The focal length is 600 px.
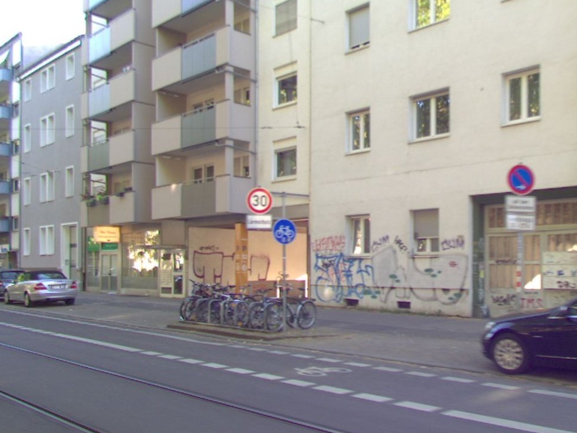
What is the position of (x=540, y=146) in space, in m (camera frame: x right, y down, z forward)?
(6.49, -1.79, 14.79)

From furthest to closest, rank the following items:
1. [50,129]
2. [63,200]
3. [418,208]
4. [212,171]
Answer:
[50,129], [63,200], [212,171], [418,208]

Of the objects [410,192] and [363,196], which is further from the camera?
[363,196]

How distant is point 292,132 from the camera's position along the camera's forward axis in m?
23.0

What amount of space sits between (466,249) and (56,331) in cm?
1097

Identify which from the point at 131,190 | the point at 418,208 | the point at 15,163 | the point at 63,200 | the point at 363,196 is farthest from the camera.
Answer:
the point at 15,163

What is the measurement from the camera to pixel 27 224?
43794mm

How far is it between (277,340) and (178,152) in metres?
15.4

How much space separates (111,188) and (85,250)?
4.52m

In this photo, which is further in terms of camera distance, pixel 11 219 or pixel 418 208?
pixel 11 219

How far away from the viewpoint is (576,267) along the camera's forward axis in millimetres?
14287

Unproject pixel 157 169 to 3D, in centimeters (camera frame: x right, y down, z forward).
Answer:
(-618, -215, 3045)

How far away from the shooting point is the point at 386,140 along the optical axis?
747 inches

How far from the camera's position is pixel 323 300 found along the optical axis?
20.9m

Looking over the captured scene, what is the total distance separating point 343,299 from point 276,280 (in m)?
11.6

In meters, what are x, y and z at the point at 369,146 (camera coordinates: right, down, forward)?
(2.67, -2.21, 19.46)

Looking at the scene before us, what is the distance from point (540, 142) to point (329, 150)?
7972 mm

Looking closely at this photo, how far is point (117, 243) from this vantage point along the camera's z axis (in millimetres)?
33526

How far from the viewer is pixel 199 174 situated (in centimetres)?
2913

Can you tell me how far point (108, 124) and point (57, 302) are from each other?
40.9ft

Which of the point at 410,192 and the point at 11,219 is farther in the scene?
the point at 11,219

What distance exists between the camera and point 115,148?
30769 millimetres

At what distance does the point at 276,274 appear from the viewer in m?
31.4
